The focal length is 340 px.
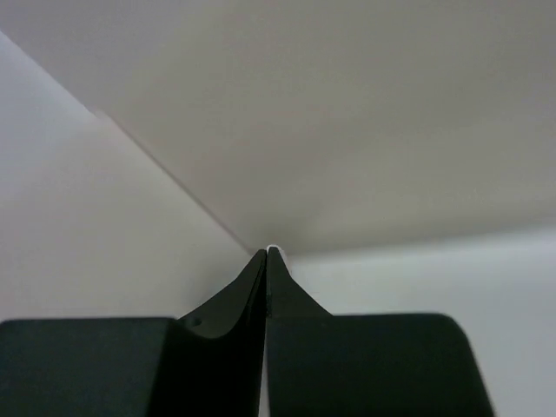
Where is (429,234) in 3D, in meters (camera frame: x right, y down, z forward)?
(0.282, 0.042, 0.640)

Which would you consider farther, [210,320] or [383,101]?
[383,101]

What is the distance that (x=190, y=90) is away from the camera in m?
0.600

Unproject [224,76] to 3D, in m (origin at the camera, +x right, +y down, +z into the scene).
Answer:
(-0.088, -0.217, 0.544)

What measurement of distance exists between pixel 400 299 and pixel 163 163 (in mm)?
612

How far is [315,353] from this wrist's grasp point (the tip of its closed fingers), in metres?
0.118

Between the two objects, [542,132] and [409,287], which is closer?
[542,132]

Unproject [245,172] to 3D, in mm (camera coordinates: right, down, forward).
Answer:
(-72, -82, 720)

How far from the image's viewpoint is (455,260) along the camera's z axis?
0.599 meters

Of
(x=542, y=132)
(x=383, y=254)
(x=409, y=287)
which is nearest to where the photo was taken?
(x=542, y=132)

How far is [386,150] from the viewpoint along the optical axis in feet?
1.747

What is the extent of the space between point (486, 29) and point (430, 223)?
1.120ft

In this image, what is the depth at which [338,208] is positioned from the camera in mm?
688

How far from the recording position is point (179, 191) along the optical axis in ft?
2.999

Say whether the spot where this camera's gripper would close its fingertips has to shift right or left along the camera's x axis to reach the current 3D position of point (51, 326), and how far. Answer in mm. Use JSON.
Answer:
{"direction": "left", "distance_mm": 18}

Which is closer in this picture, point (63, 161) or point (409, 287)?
point (409, 287)

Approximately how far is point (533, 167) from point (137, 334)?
0.561m

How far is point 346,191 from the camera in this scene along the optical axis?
64.2cm

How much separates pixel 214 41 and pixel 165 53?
0.351ft

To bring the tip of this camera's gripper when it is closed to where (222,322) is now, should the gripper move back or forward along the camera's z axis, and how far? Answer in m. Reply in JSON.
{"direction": "back", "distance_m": 0.075}

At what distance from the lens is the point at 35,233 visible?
0.667m

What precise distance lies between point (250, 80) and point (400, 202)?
33.1 centimetres

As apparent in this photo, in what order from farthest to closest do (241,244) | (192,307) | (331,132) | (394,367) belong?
(241,244), (192,307), (331,132), (394,367)

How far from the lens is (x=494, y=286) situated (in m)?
0.523

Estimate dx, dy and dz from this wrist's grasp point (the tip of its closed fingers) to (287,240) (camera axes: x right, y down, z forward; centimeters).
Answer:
(2.4, 5.3, 72.2)

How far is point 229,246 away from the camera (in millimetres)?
1006

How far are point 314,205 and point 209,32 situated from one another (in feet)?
1.226
